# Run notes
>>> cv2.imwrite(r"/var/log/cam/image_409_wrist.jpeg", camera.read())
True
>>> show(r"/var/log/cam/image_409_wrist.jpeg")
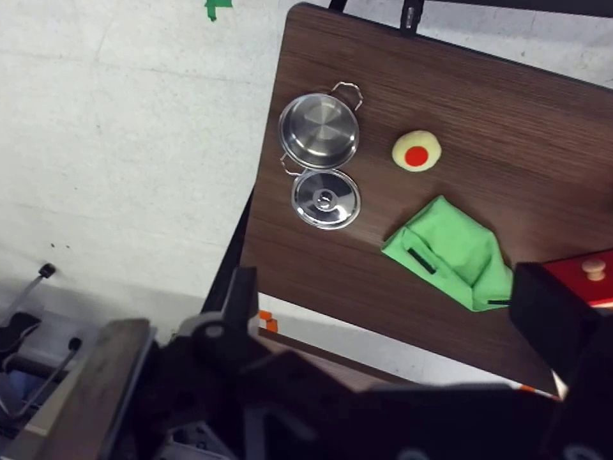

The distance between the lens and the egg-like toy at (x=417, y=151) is 22.5 in.
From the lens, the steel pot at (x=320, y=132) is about 24.3 in away.
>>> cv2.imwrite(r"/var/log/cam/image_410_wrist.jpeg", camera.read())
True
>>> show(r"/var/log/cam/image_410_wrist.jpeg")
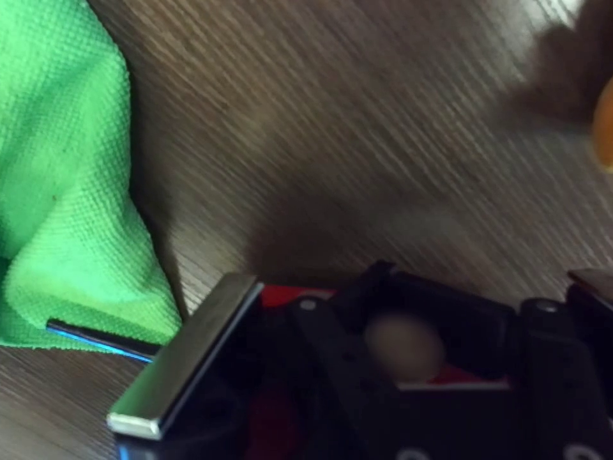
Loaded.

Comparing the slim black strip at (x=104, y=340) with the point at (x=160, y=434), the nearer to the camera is the point at (x=160, y=434).
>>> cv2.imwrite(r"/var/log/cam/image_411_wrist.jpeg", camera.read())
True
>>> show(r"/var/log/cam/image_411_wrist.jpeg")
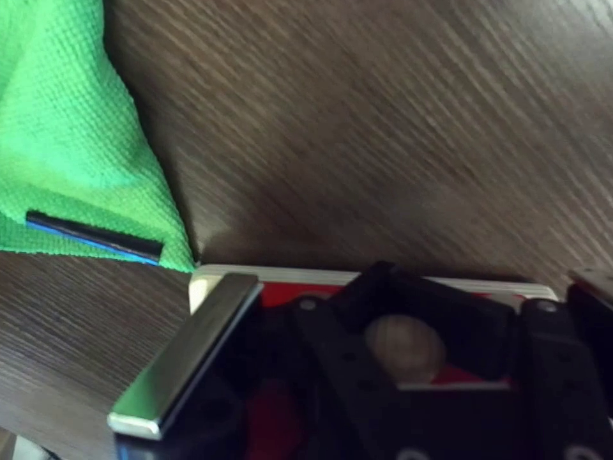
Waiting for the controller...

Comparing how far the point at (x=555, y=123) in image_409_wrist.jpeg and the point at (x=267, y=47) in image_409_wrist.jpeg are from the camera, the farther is the point at (x=267, y=47) in image_409_wrist.jpeg.
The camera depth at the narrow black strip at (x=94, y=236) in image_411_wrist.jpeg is 6.9 in.
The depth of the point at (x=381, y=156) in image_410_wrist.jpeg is 6.8 in.
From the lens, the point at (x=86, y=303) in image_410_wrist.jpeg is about 7.6 in away.
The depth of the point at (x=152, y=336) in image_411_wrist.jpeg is 8.6 in.
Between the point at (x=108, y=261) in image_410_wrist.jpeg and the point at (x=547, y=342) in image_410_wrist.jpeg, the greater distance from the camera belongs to the point at (x=108, y=261) in image_410_wrist.jpeg.
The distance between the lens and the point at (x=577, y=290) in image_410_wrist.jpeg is 5.4 in.
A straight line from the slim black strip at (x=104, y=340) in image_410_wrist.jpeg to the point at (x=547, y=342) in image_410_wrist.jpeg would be 6.6 in long.
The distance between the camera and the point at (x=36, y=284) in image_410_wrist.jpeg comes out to 7.3 in.
